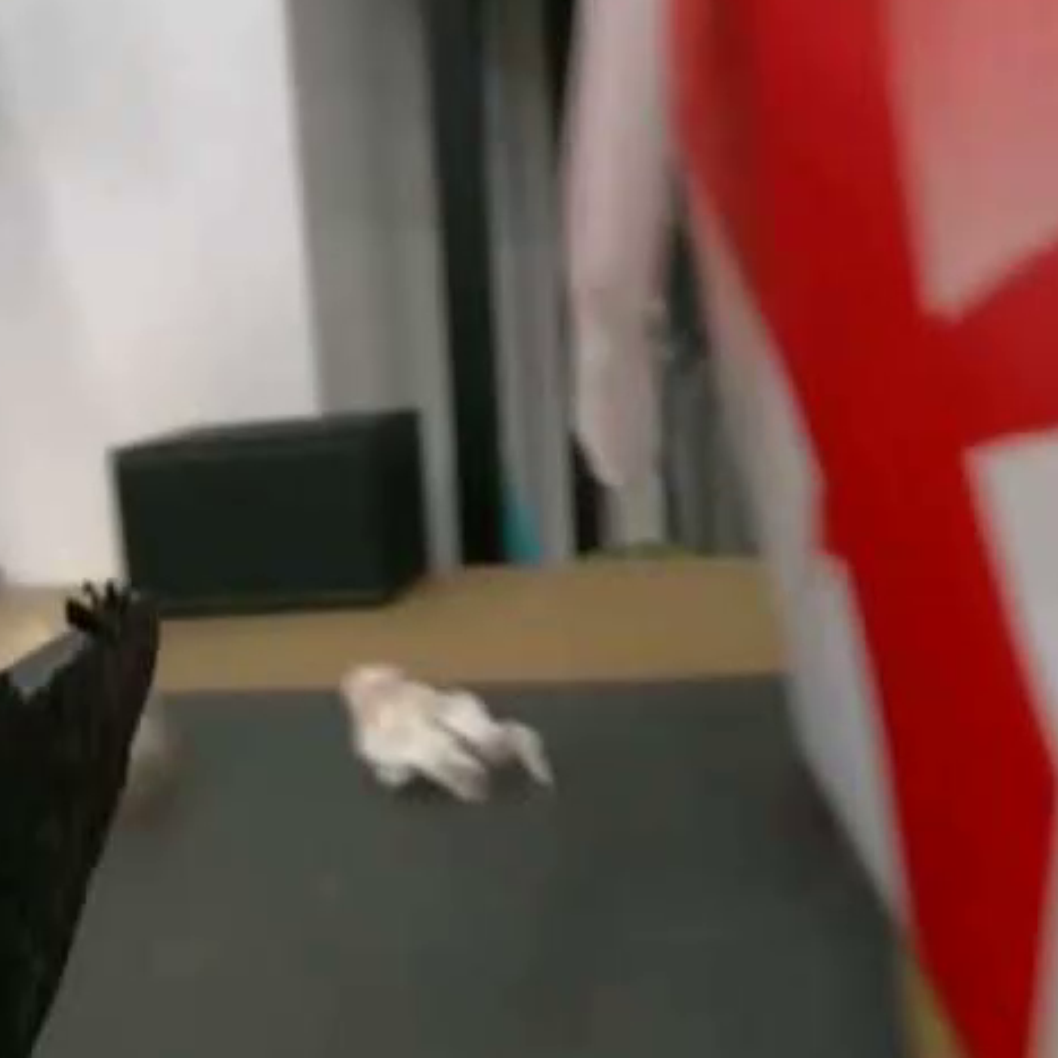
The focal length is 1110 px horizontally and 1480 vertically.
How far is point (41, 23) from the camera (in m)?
0.871
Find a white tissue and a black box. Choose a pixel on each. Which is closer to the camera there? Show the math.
White tissue: pixel (420, 730), depth ≈ 47.8 cm
Black box: pixel (245, 515), depth ≈ 76.9 cm
Depths: 47.8 < 76.9
Answer: white tissue
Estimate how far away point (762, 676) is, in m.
0.584
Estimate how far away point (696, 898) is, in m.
0.390
